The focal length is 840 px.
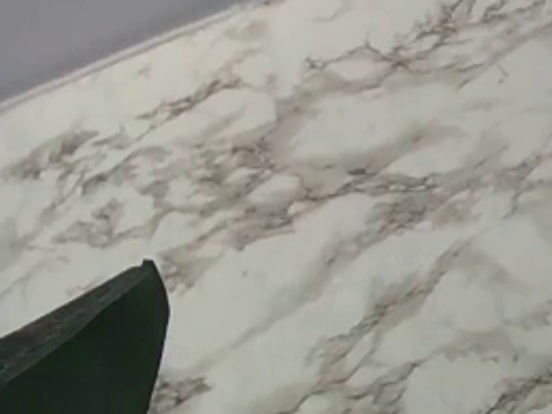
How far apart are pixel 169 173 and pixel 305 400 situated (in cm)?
23.7

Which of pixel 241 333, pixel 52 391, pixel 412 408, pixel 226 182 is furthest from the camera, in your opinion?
pixel 226 182

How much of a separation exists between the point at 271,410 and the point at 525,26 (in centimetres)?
31.9

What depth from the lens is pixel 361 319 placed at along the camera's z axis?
1.812 feet

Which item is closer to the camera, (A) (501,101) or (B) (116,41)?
(A) (501,101)

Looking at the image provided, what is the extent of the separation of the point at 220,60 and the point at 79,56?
0.521 ft

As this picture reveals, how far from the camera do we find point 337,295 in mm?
569

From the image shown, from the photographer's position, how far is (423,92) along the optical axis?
0.604 meters

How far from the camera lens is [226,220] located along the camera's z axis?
25.50 inches

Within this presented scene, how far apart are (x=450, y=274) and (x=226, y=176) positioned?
0.695 ft

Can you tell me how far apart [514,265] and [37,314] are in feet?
1.277

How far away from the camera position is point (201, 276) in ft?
2.091

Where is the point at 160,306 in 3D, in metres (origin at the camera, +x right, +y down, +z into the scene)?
(-0.019, 0.017, 0.154)

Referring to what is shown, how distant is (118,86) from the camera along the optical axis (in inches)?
30.79

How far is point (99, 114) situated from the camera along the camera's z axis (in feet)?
2.550

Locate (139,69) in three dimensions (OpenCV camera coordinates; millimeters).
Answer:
(-118, -123, 776)

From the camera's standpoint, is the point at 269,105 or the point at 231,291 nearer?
the point at 231,291

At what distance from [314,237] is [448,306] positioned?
4.66 inches

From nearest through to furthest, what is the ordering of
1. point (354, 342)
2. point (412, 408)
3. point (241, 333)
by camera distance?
point (412, 408) → point (354, 342) → point (241, 333)

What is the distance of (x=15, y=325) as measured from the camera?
2.345 feet

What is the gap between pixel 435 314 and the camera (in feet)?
1.724

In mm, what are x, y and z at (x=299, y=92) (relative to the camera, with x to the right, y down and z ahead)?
(20, -90, 667)

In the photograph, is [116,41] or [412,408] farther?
[116,41]
